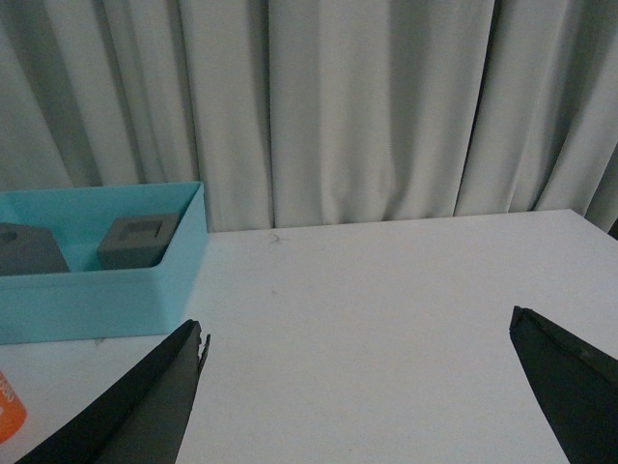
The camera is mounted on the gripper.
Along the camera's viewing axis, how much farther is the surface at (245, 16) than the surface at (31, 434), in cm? 14.6
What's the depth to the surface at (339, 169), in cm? 62.9
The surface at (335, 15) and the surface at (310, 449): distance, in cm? 50.4
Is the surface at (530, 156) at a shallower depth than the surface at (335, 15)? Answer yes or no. no
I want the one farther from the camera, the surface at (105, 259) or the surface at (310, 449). surface at (105, 259)
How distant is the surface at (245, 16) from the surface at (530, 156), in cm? 50.5
